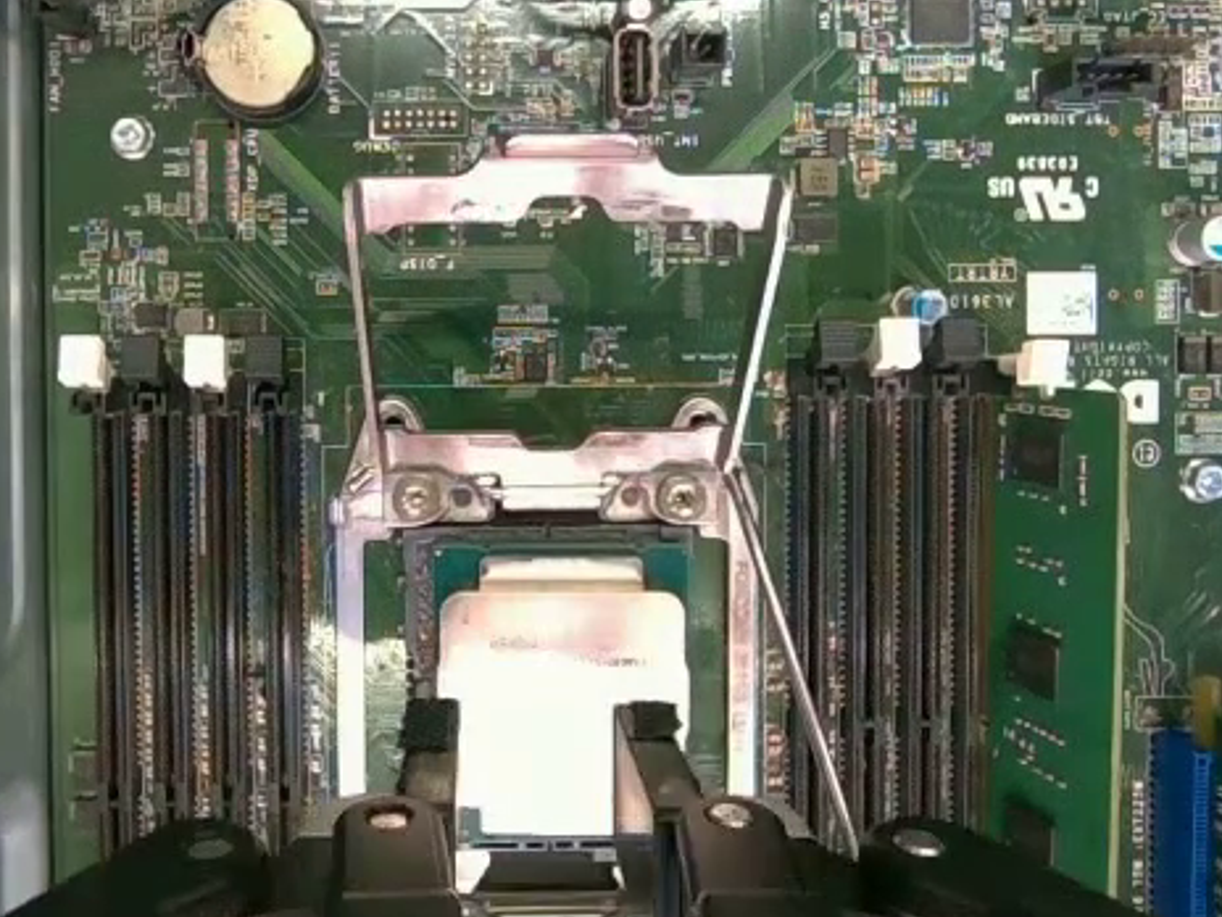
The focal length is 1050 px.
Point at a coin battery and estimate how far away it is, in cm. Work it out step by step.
Location: (256, 56)
Edges: (215, 2), (303, 107)
Span in pixels = √((303 − 215)² + (107 − 2)²) = 137 px
Physical span ≈ 2.4 cm
Depth = focal length × physical span ÷ span in pixels = 1050 × 2.4 ÷ 137 = 18.4 cm
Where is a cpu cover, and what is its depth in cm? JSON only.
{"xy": [572, 191], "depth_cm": 18.2}
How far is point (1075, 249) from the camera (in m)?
0.189
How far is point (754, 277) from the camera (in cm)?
18.8
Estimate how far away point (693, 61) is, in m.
0.179
